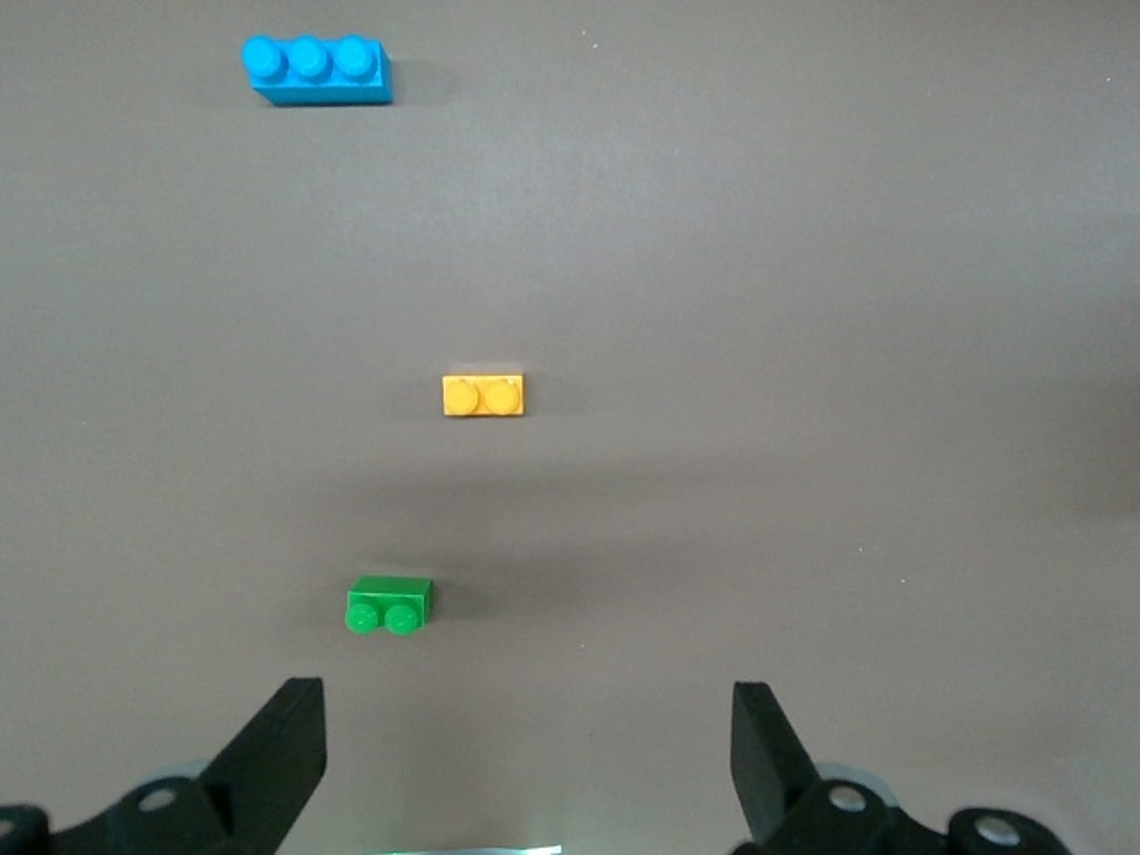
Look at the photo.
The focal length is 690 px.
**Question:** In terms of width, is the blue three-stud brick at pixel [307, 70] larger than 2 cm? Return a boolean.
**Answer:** true

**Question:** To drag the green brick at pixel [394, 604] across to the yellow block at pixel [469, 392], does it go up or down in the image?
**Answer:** up

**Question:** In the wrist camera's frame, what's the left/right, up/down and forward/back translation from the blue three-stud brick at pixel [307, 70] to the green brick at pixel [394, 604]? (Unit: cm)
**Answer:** right 4.2 / down 40.0 / forward 8.1

